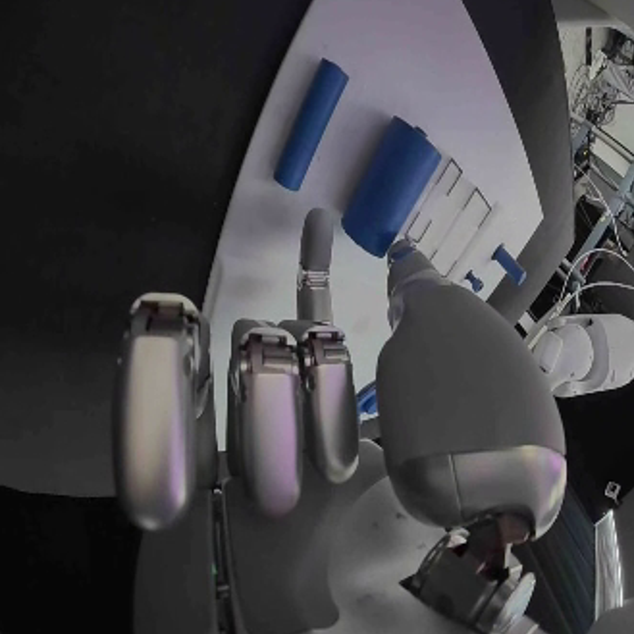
[request] What's the camera depth reading for the spot at pixel (336, 164)? Use centimeters.
[reply] 13.1 cm
[request] Guess how far the spot at pixel (554, 224) is from the lens. Use centimeters.
[reply] 32.3 cm
[request] Under 21 cm from the camera, the spot at pixel (153, 280)? Return a boolean.
[reply] true
[request] What's the range from the camera to the spot at pixel (193, 93)? Use centimeters.
[reply] 8.6 cm
[request] Is the spot at pixel (509, 222) farther from the camera than the spot at pixel (272, 147), or is it the other way around?
[reply] the spot at pixel (509, 222)
[request] In this picture, how far from the camera is the spot at pixel (290, 106)? Use centimeters.
[reply] 10.3 cm
[request] Find the real distance, not the image one, between the spot at pixel (554, 224) and the spot at pixel (272, 147). Use centimeters.
[reply] 49.2 cm
